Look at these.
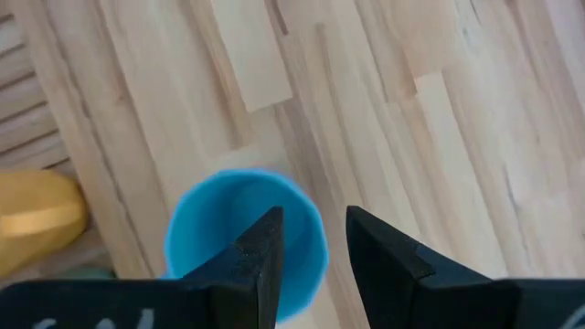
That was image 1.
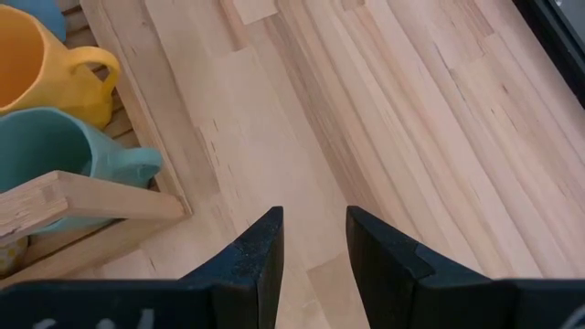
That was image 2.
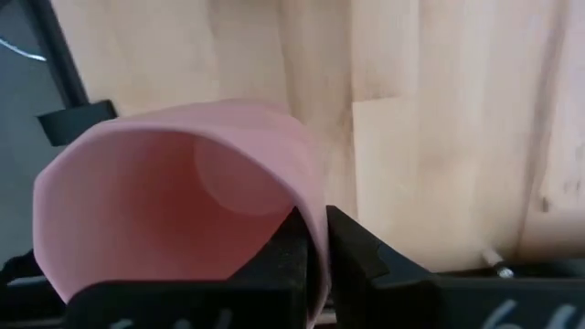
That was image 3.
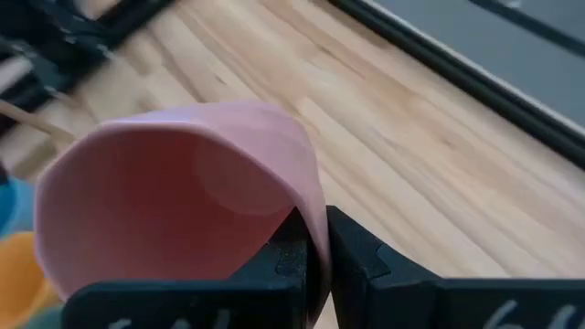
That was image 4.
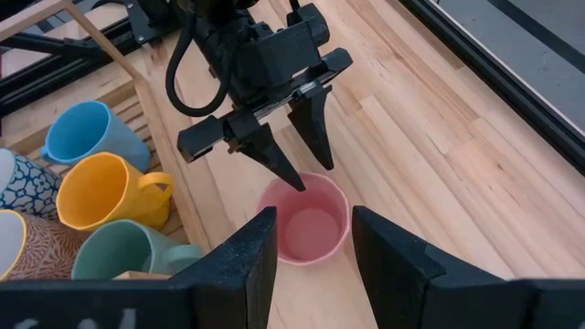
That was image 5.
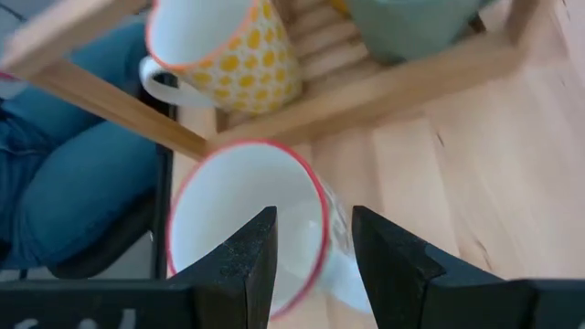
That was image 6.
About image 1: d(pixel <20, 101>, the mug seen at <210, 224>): 0.217 m
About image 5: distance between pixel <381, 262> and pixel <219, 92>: 0.209 m
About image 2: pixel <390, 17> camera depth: 0.336 m
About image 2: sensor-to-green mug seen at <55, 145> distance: 0.235 m
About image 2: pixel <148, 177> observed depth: 0.262 m
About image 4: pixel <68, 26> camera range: 0.475 m
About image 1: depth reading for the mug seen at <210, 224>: 0.216 m
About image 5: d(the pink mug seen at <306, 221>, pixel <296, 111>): 0.133 m
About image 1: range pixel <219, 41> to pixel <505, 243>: 0.290 m
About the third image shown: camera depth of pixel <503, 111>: 0.209 m
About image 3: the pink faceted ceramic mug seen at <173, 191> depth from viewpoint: 0.147 m
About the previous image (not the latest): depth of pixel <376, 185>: 0.369 m
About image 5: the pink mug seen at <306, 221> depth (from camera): 0.356 m
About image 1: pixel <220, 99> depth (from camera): 0.254 m
